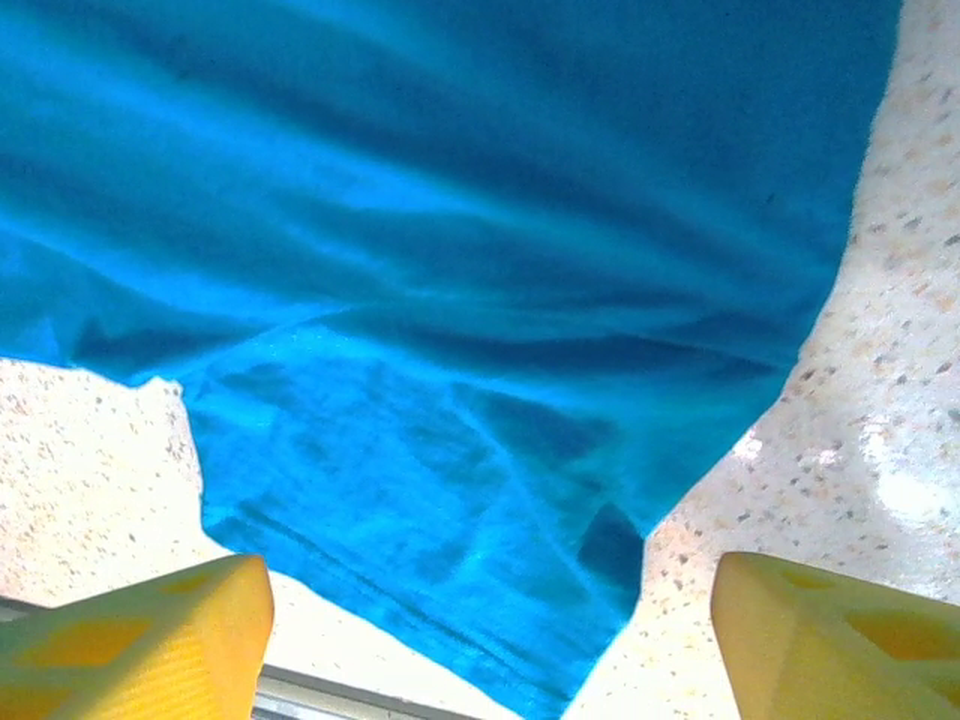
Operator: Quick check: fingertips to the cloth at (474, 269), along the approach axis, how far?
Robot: 8.7 centimeters.
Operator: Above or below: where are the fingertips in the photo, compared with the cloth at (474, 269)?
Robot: Below.
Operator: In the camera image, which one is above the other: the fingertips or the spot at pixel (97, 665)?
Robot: The fingertips.
